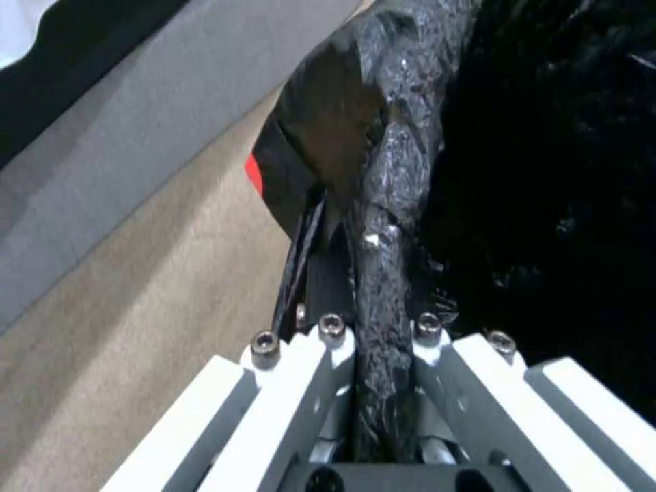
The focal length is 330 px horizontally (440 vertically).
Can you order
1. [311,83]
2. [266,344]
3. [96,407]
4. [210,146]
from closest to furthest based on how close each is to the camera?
[266,344] → [311,83] → [96,407] → [210,146]

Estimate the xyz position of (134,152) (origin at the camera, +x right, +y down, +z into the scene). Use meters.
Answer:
(-0.270, -0.098, 0.464)

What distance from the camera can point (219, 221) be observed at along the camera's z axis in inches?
20.48

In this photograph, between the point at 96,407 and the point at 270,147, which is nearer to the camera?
the point at 270,147

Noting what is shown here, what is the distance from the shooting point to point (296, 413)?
7.0cm

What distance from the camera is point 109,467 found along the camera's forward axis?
37.8 cm

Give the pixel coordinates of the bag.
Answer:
[383,273]

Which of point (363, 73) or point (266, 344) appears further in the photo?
point (363, 73)

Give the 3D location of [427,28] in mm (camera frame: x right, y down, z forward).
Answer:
(35, -56, 115)

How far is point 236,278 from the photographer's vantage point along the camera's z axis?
0.48 metres

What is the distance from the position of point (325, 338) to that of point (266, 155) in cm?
10.2

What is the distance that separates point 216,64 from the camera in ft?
1.68

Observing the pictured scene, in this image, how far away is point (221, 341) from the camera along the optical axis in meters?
0.44

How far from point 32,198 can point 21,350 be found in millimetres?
157

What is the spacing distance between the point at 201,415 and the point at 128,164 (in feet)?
1.59

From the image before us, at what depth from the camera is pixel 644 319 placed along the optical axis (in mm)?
184

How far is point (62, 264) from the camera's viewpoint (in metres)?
0.45

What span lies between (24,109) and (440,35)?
372mm
